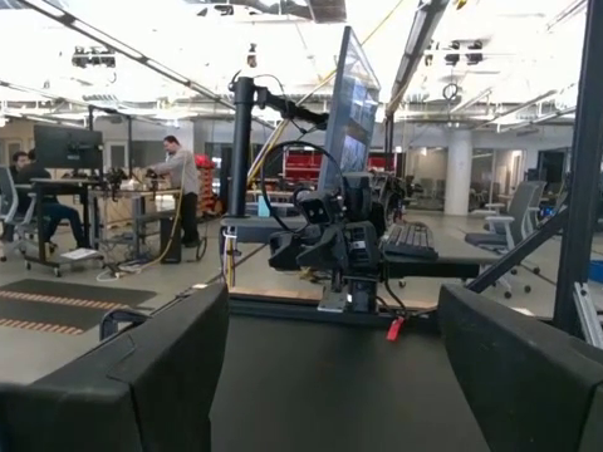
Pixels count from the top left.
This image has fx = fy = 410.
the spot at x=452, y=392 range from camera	0.424 meters.
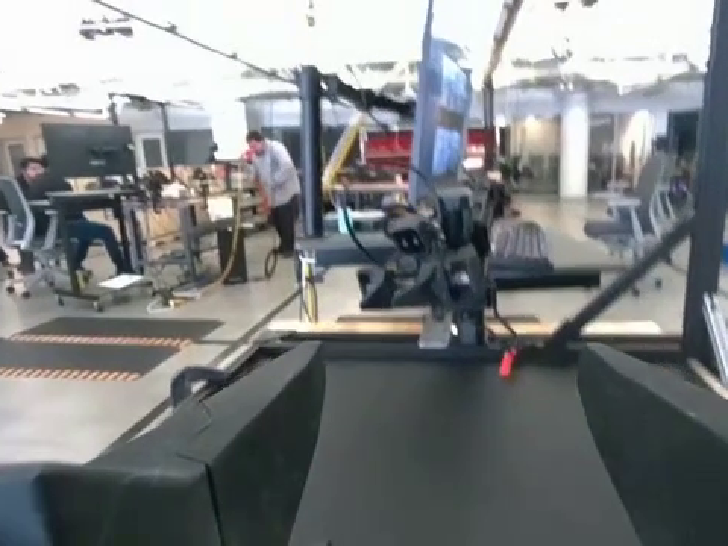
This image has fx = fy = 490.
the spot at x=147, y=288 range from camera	3.934 meters.
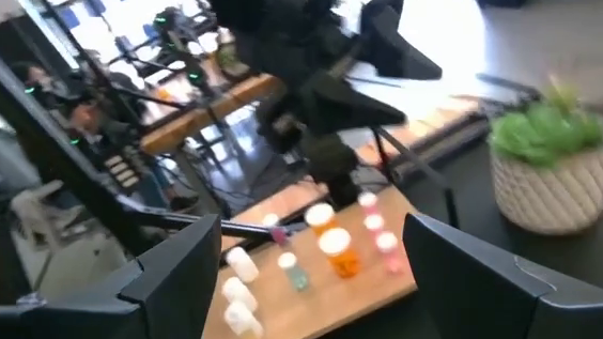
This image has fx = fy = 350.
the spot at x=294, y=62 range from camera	0.304 meters.
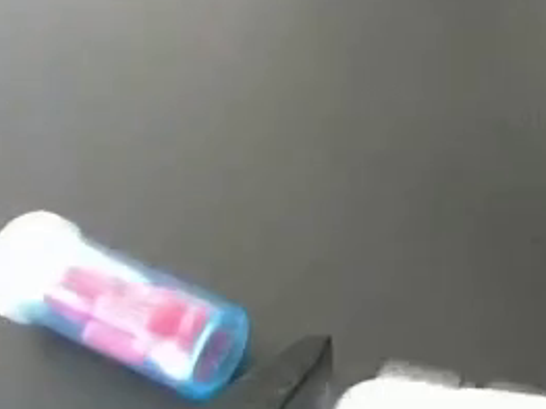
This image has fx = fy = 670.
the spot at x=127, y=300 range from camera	0.168 meters.
